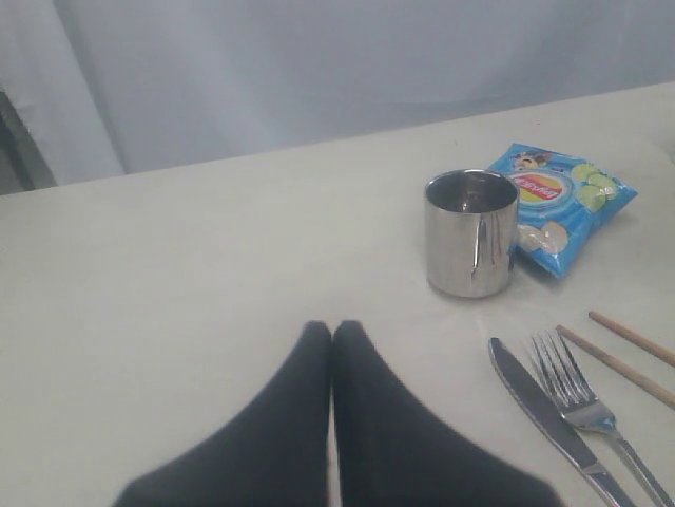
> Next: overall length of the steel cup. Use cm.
9.4 cm
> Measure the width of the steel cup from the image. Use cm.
6.0 cm
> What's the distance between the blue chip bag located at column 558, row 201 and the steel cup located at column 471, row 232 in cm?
10.6 cm
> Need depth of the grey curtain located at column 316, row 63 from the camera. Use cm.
88.7 cm
